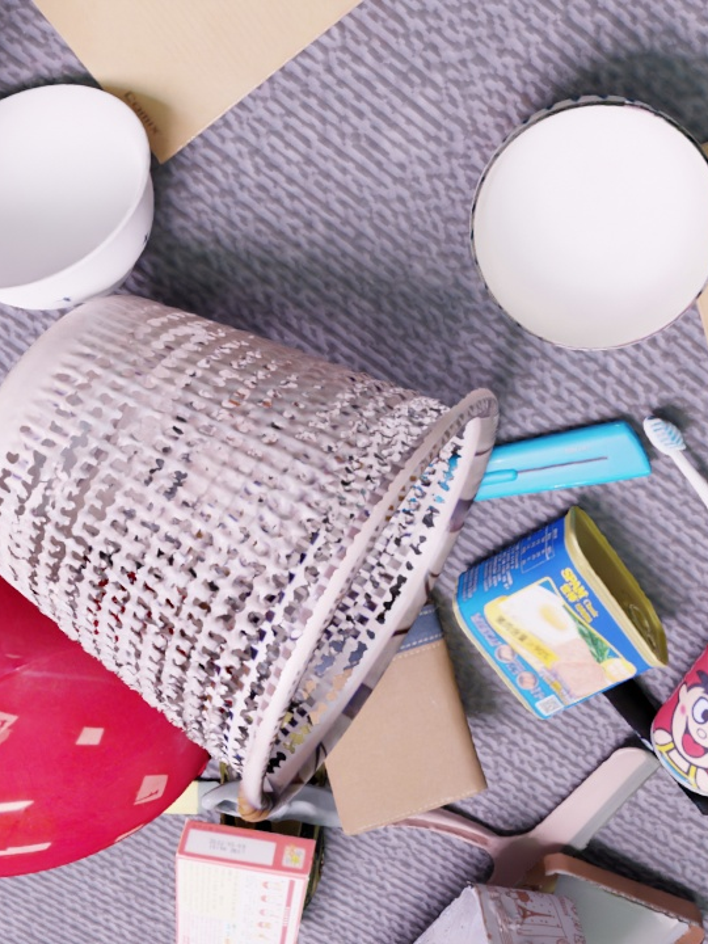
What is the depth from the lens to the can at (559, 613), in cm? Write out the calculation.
Edges: (514, 542), (603, 692)
Physical size across the line of sight ≈ 9.9 cm
Apparent size = √((603 - 514)² + (692 - 542)²) = 174 px
Focal length ≈ 1200 px
Depth = focal length × physical size / apparent size = 1200 × 9.9 / 174 = 68.3 cm
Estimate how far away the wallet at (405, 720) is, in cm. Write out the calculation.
Edges: (425, 605), (480, 792)
Physical size across the line of sight ≈ 11.2 cm
Apparent size = √((480 - 425)² + (792 - 605)²) = 195 px
Depth = focal length × physical size / apparent size = 1200 × 11.2 / 195 = 68.9 cm
